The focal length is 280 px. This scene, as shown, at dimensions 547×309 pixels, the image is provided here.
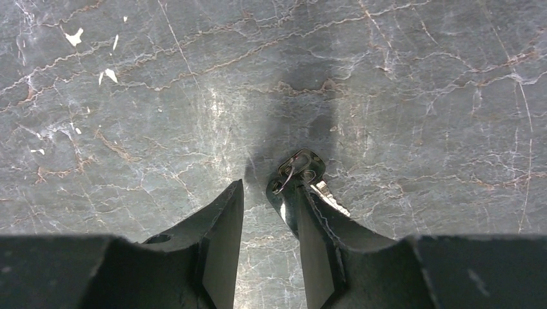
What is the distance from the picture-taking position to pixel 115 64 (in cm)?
14.7

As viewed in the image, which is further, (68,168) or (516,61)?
(68,168)

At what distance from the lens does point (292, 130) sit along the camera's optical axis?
5.82 inches

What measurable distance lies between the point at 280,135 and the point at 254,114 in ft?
0.059

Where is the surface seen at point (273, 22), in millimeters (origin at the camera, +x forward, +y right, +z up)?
(131, 1, 63)

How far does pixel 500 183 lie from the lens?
5.71 inches

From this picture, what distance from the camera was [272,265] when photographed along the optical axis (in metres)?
0.179

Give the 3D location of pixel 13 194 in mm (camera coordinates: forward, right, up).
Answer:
(184, -172, -26)

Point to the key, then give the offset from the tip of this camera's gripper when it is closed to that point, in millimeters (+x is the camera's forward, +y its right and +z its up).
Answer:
[300,168], offset (3, 17, 9)

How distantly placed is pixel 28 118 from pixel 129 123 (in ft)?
0.210

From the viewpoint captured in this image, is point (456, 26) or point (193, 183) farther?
point (193, 183)

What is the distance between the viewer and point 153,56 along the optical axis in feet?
0.470

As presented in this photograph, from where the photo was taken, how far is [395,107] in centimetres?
13.8

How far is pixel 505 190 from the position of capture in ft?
0.479

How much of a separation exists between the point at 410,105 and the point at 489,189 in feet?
0.212

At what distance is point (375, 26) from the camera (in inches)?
5.00

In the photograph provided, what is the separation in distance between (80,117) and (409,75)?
179 millimetres
